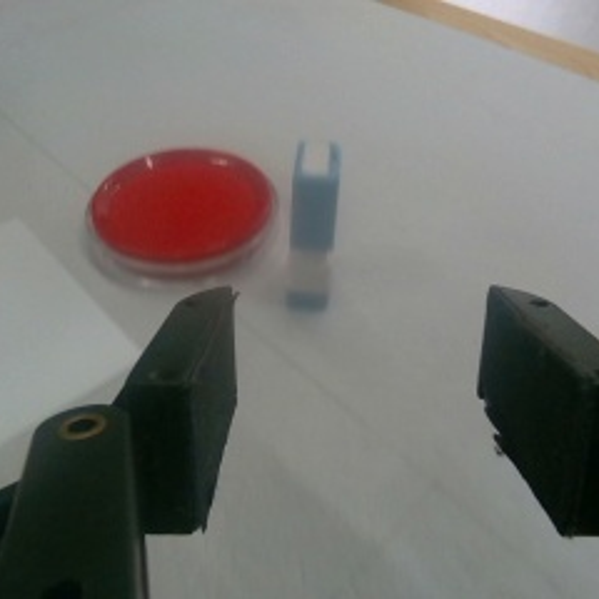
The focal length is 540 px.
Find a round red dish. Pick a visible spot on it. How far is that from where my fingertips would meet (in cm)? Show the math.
Where the fingertips would meet: at (353, 330), depth ~ 11.2 cm
Round red dish: at (180, 208), depth ~ 22.9 cm
Ahead = object depth - fingertip depth = 22.9 - 11.2 = 11.7 cm
Right of the fingertips ~ -6.4 cm
Down from the fingertips ~ -4.5 cm
Total distance = sqrt(ahead**2 + right**2 + down**2) = sqrt(11.7**2 + (-6.4)**2 + (-4.5)**2) = 14.1 cm
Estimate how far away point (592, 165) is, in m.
0.283
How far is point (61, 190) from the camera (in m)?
0.255
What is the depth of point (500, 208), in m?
0.256
